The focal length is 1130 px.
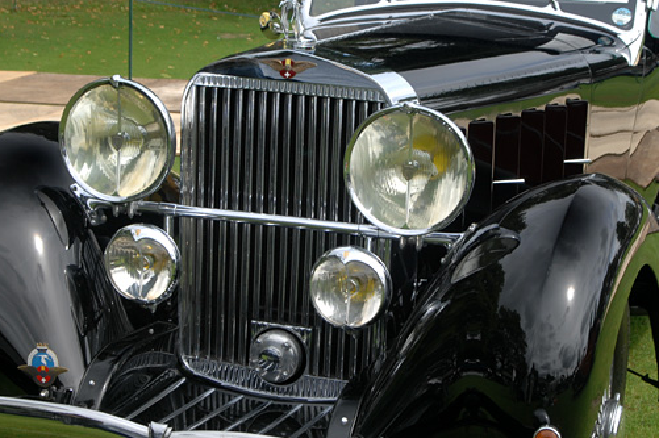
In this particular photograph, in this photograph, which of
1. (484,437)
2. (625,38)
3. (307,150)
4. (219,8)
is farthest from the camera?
(219,8)

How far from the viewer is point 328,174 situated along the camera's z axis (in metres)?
3.17

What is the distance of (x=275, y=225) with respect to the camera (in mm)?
3220

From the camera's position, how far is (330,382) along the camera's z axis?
10.6 ft

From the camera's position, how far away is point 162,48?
48.9 feet

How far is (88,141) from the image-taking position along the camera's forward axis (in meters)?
3.30

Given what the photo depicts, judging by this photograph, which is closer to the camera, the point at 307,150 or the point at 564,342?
the point at 564,342

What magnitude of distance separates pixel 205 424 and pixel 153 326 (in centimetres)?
51

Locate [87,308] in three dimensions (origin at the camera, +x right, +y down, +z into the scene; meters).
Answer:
(-0.68, 0.25, 3.21)

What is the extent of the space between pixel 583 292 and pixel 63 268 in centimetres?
143

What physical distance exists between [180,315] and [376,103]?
87cm

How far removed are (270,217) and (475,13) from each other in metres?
1.64

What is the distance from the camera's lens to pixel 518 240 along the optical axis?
2.90 metres

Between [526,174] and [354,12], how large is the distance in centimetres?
125

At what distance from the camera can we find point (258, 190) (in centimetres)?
323

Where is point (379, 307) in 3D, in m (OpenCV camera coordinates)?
(0.13, 0.23, 3.00)

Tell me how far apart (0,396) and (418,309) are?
1089 mm

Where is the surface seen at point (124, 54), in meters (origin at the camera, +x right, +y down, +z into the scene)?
(-2.62, -2.10, 14.47)

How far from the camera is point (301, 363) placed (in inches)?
126

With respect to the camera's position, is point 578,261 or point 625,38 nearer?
point 578,261

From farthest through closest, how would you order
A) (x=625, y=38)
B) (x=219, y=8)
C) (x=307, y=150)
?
1. (x=219, y=8)
2. (x=625, y=38)
3. (x=307, y=150)

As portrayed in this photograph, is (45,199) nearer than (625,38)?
Yes

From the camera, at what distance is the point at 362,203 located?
3.02 m
